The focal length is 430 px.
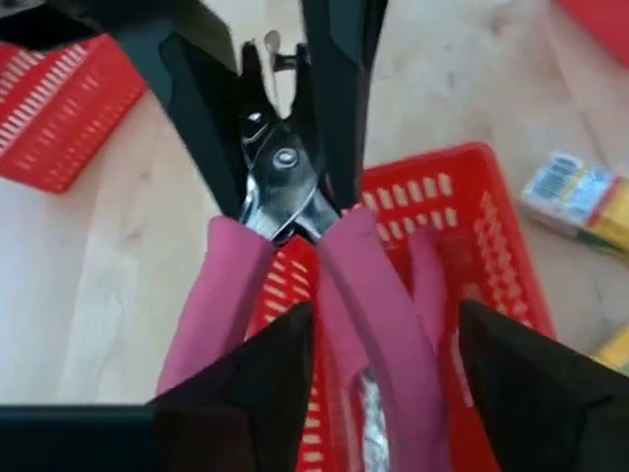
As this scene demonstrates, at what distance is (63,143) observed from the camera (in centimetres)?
33.1

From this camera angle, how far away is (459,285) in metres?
0.205

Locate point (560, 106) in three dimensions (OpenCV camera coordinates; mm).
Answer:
(138, -72, 228)

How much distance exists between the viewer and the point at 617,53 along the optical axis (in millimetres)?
226

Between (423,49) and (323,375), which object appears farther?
(423,49)

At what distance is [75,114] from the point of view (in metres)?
0.328

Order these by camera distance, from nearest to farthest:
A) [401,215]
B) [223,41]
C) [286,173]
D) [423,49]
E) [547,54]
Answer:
[286,173], [223,41], [401,215], [547,54], [423,49]

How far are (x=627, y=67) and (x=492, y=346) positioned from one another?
0.228 meters

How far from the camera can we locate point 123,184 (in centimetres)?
32.9

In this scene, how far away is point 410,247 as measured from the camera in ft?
0.676

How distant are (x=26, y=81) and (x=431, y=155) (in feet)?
1.214

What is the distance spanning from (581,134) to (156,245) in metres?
0.267

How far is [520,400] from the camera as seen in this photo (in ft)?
0.238

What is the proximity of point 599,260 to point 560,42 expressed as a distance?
0.139 metres

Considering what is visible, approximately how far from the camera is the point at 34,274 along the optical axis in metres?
0.323

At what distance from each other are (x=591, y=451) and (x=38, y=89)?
461 millimetres

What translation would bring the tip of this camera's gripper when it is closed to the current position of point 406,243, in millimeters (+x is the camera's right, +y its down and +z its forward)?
(28, -16, 101)

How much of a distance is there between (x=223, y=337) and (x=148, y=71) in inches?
2.61

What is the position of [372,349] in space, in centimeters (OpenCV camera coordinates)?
(1.3, 2.5, 9.4)

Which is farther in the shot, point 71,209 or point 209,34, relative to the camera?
point 71,209

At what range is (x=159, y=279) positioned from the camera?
0.918 ft

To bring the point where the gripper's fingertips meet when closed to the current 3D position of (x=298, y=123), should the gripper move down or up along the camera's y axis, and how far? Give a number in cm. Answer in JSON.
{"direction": "up", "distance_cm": 4.9}

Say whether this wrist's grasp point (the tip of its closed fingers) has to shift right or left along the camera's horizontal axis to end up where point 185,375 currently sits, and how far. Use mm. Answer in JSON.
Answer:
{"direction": "left", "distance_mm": 44}

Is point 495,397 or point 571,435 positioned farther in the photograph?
point 495,397

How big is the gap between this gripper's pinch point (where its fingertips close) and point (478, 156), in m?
0.100

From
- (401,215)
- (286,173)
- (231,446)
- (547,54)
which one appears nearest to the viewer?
(231,446)

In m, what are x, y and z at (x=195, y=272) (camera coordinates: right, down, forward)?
(-0.074, 0.023, 0.272)
